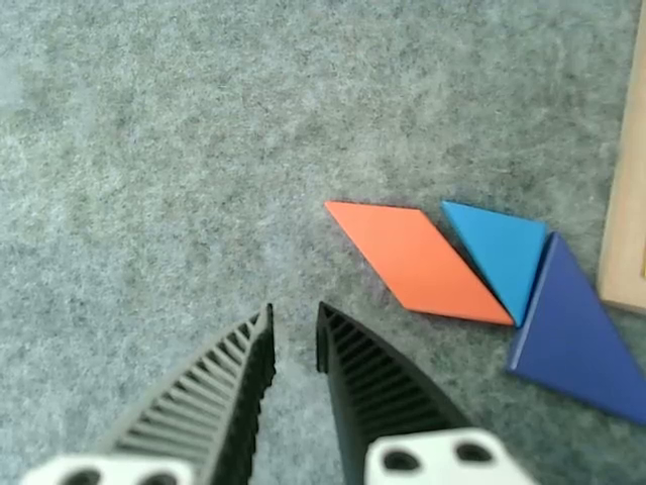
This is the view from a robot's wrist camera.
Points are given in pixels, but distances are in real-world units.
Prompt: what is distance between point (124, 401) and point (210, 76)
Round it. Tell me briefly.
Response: Straight line: 13 cm.

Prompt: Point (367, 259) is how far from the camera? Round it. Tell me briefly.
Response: Approximately 16 cm.

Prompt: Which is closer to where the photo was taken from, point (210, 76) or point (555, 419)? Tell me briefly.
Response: The closer one is point (555, 419).

